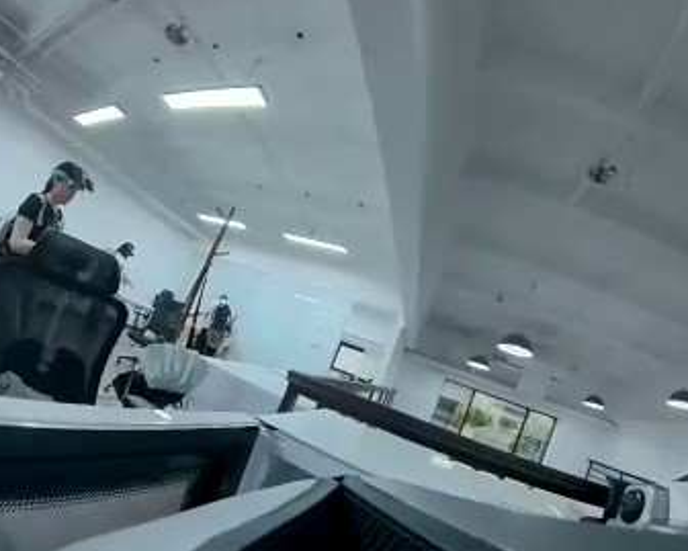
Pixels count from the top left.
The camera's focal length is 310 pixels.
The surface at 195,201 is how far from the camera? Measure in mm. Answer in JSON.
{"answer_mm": 5383}
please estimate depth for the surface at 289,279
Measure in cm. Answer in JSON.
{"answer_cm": 545.8}
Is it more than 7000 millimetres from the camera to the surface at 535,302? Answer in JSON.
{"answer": false}
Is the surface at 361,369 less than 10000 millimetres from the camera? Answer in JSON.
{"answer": true}
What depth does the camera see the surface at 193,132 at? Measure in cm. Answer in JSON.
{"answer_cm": 387.1}
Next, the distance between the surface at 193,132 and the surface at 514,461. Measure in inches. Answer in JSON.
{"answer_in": 187.1}
